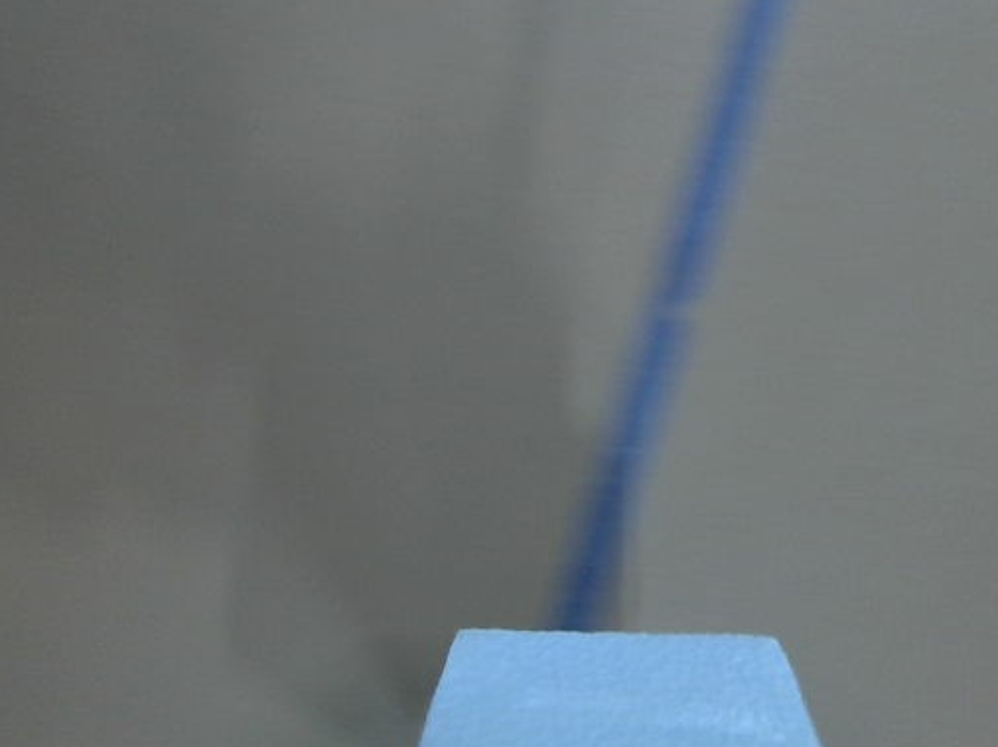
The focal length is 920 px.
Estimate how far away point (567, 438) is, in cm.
21.3
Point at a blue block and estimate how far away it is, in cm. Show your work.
Position in the image: (541, 716)
Opposite edges: (430, 715), (805, 715)
Size in the image = 805 - 430 = 375 px
True size ≈ 5.3 cm
Depth = focal length * true size / size in the image = 920 * 5.3 / 375 = 13.0 cm
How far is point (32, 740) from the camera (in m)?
0.194
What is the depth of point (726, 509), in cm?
22.4
